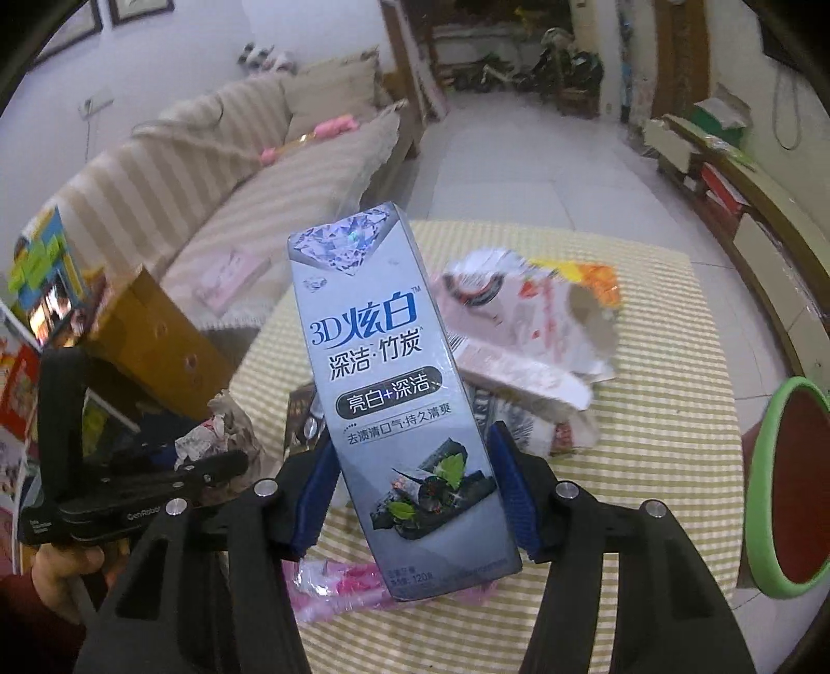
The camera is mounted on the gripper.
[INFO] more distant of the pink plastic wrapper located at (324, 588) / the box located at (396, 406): the pink plastic wrapper
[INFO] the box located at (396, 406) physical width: 4.8 cm
